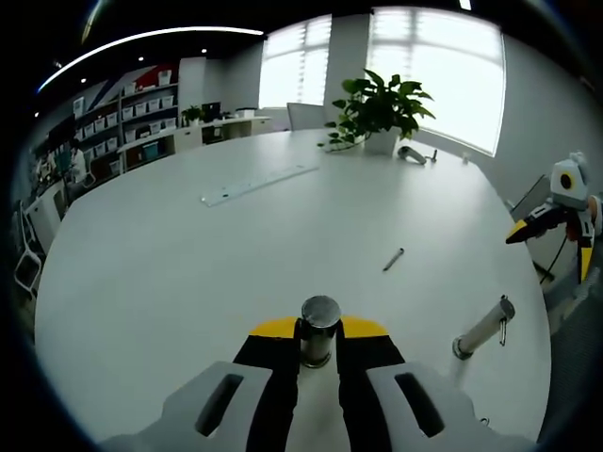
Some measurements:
[request] Report the depth value at pixel (416, 299).
A: 37.7 cm B: 17.6 cm C: 80.8 cm
[reply] B
[request] Report the depth value at pixel (324, 393).
A: 10.4 cm B: 7.0 cm
[reply] A
[request] Report the depth value at the power strip at (259, 184).
A: 21.4 cm B: 6.7 cm C: 12.0 cm D: 38.1 cm
[reply] D
[request] Report the depth value at pixel (350, 325).
A: 4.5 cm B: 9.4 cm
[reply] B
[request] Report the depth value at pixel (374, 369).
A: 4.0 cm B: 5.6 cm
[reply] B
[request] Report the depth value at pixel (193, 238).
A: 12.0 cm B: 22.6 cm C: 42.7 cm
[reply] B
